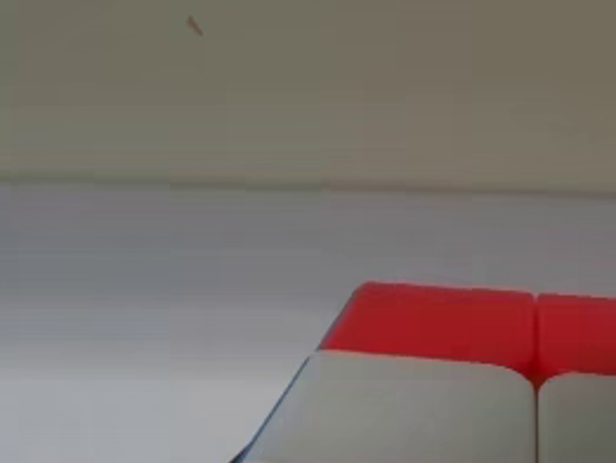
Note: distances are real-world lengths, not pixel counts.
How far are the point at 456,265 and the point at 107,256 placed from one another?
87mm

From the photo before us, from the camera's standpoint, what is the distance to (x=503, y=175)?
0.682ft

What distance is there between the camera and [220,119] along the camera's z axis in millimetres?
211

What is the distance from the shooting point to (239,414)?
16.4 centimetres

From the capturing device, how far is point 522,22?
0.605 feet

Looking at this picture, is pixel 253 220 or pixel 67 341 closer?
pixel 67 341

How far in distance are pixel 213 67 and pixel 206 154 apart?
0.03m

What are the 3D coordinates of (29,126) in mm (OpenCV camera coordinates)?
(-72, -28, 222)

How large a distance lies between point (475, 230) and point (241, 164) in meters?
0.07

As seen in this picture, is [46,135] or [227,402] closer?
[227,402]

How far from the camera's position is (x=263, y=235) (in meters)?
0.21

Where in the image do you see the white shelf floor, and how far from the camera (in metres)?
(3,393), 0.177 metres

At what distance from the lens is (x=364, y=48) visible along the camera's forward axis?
0.636ft

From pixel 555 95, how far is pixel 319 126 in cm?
6.3

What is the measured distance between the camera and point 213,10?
194mm

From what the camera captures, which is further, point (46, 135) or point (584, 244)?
point (46, 135)

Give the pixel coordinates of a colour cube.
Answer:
[534,395]

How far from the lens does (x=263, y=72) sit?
0.661 ft

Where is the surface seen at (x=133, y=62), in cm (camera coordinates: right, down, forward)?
(-4.3, -4.3, 20.6)
